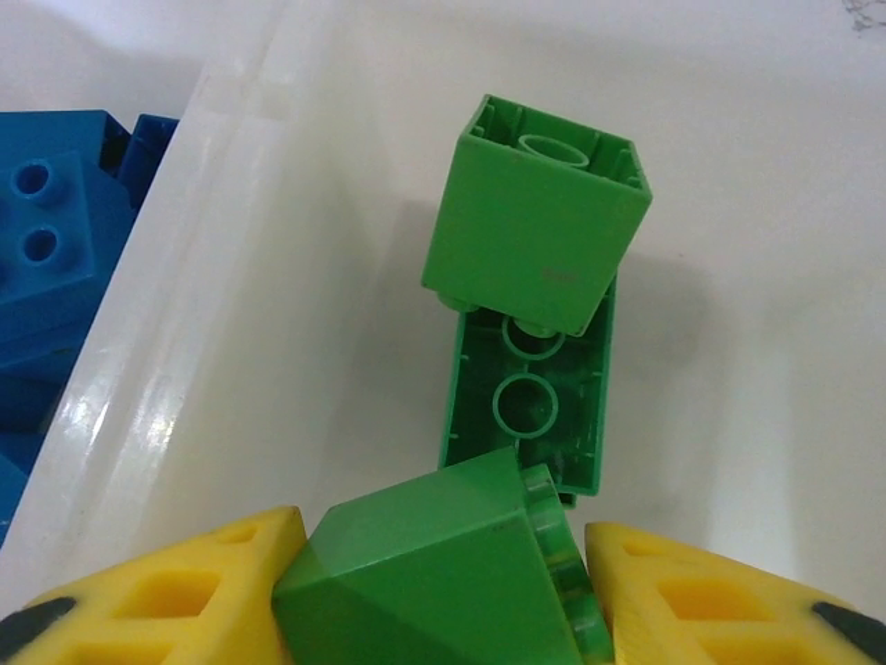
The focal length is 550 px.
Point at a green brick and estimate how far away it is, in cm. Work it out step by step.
Position in the image: (416, 568)
Edges: (285, 642), (576, 547)
Apparent span = √((576 - 285)² + (642 - 547)²) = 306 px
True span ≈ 4.2 cm
Depth = focal length · true span / apparent span = 550 · 4.2 / 306 = 7.5 cm
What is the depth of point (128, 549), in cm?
7.7
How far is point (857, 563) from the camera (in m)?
0.14
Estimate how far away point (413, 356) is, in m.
0.16
